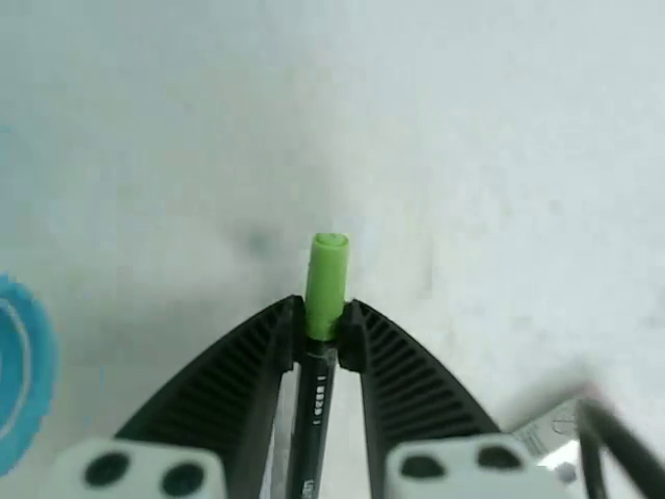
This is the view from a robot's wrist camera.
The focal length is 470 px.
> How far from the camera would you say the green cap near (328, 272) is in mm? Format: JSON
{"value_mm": 128}
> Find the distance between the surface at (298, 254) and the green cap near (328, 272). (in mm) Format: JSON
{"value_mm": 33}
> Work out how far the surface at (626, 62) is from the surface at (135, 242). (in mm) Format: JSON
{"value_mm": 167}
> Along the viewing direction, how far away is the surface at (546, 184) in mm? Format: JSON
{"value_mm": 153}
